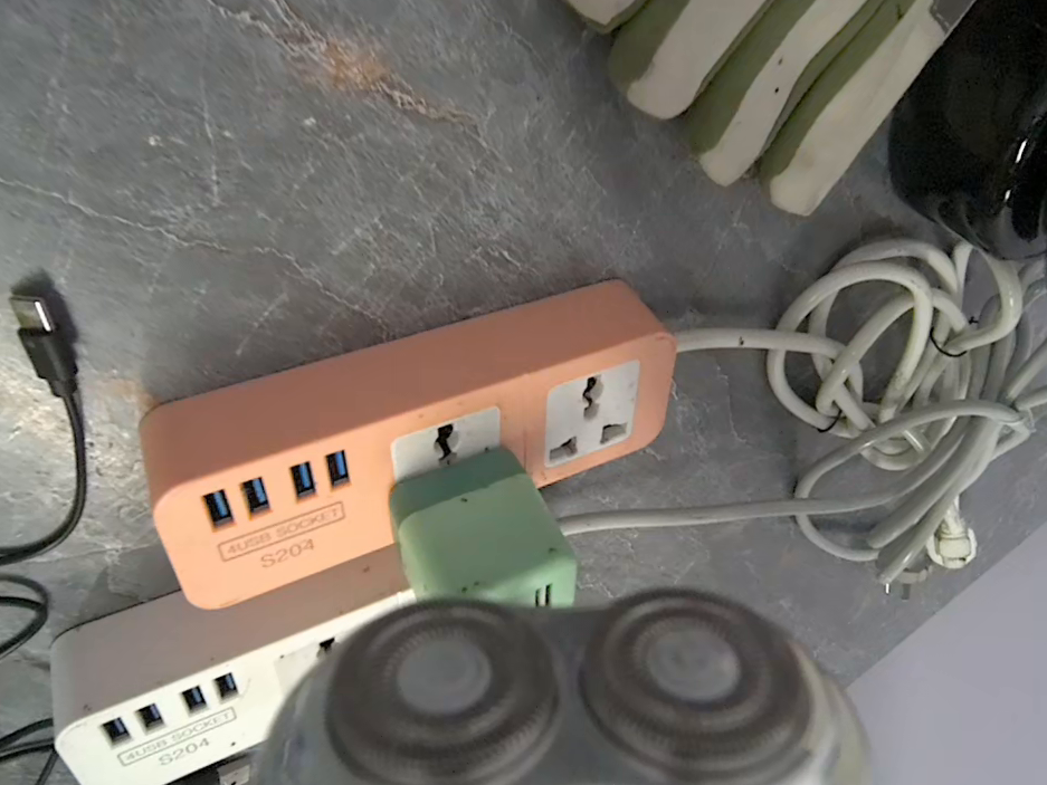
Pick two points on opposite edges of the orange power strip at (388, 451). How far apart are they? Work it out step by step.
Real size ≈ 15.5 cm
Edges: (154, 516), (671, 373)
Size in the image = √((671 − 154)² + (516 − 373)²) = 536 px
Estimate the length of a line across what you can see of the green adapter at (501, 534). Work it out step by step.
Real size ≈ 4.3 cm
Edges: (402, 558), (556, 521)
Size in the image = √((556 − 402)² + (558 − 521)²) = 158 px
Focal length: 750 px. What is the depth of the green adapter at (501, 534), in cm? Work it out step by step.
Distance from the camera = focal length × real size ÷ size in the image = 750 × 4.3 ÷ 158 = 20.4 cm
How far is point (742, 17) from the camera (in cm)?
20.5
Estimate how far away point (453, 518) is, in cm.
20.8
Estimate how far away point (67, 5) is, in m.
0.147
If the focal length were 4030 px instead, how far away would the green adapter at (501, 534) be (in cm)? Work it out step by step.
Distance from the camera = focal length × real size ÷ size in the image = 4030 × 4.3 ÷ 158 = 109.7 cm
